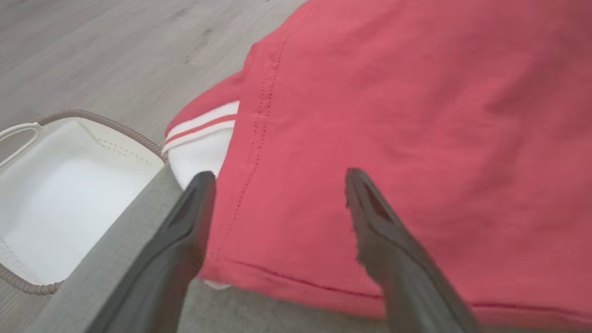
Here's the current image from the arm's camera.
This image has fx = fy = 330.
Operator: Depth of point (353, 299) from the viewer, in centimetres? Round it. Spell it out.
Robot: Twelve centimetres.
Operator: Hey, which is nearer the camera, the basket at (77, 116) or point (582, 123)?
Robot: Point (582, 123).
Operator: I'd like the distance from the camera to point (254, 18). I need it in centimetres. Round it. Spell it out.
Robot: One hundred one centimetres.
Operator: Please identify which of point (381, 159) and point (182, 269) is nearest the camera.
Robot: Point (182, 269).
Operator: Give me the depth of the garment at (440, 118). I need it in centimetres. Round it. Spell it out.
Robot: Fourteen centimetres.
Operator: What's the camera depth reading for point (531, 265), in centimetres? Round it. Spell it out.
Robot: Twelve centimetres.
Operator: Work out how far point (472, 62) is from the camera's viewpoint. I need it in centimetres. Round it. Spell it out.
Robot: Fourteen centimetres.
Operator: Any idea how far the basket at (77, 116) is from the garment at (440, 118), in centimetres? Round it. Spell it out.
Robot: Fifty-seven centimetres.
